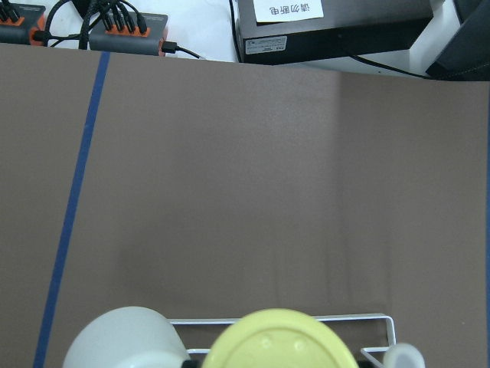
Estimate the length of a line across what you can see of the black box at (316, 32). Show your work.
Physical span ≈ 22.8 cm
Edge pixels: (237, 32), (420, 32)
Span in the image = 420 − 237 = 183 px
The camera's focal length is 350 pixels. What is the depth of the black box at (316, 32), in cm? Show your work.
Depth = focal length × physical span ÷ span in the image = 350 × 22.8 ÷ 183 = 43.6 cm
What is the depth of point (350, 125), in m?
0.35
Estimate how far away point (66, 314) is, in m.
0.33
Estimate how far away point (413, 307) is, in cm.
31.9
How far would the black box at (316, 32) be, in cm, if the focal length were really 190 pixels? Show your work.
Depth = focal length × physical span ÷ span in the image = 190 × 22.8 ÷ 183 = 23.7 cm
